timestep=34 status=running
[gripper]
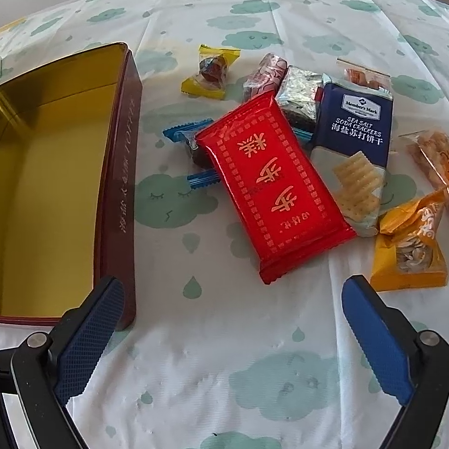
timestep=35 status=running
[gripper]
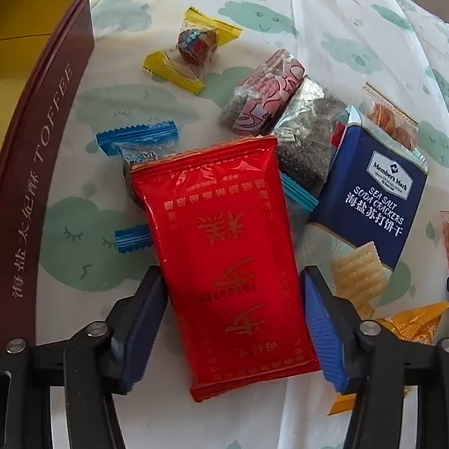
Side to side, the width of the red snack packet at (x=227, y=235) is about five centimetres.
